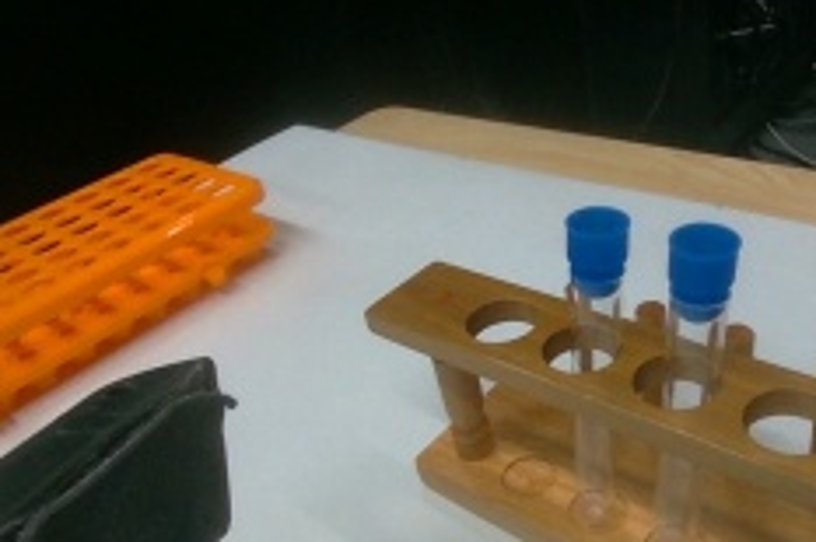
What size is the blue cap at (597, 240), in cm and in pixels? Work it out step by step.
True size ≈ 2.2 cm
Edges: (597, 208), (597, 295)
Size in the image = 295 - 208 = 87 px
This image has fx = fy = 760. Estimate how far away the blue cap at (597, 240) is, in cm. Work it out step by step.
Depth = focal length × true size / size in the image = 760 × 2.2 / 87 = 19.2 cm
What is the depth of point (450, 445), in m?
0.293
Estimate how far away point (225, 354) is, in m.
0.396
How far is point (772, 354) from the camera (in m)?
0.326
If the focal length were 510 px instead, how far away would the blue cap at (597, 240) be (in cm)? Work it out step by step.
Depth = focal length × true size / size in the image = 510 × 2.2 / 87 = 12.9 cm
